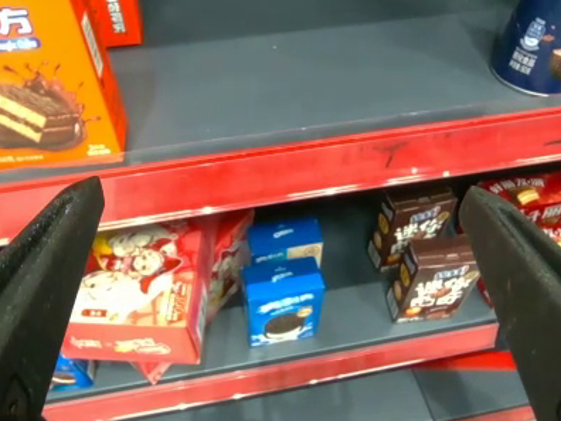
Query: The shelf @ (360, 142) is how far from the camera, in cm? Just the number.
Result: 32
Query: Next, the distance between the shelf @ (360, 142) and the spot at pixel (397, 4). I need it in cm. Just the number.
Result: 19
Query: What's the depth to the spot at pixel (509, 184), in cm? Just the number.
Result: 69
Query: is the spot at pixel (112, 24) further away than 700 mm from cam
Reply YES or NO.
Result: NO
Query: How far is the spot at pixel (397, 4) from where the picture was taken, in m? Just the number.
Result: 0.44
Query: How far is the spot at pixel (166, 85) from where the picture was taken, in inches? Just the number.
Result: 14
